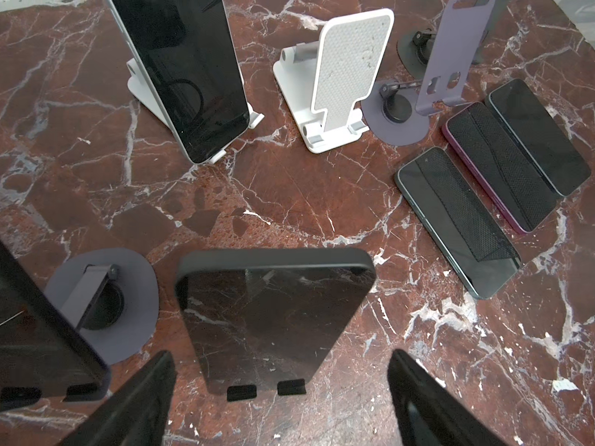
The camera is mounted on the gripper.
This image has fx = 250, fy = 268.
Q: Considering the white phone stand at (324,71) and the grey stand at (101,288), which is farther from the gripper's fingertip position?
A: The white phone stand.
Q: hey, is the gripper to the right of the black phone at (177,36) right now? Answer yes or no.
A: Yes.
Q: If the gripper has to reach the black phone, which way should it move vertically in the image, up or down?
A: Up.
Q: Would the fingertips undershoot the level of the black phone were the gripper moved 32 cm forward along its axis? Answer yes or no.
A: No.
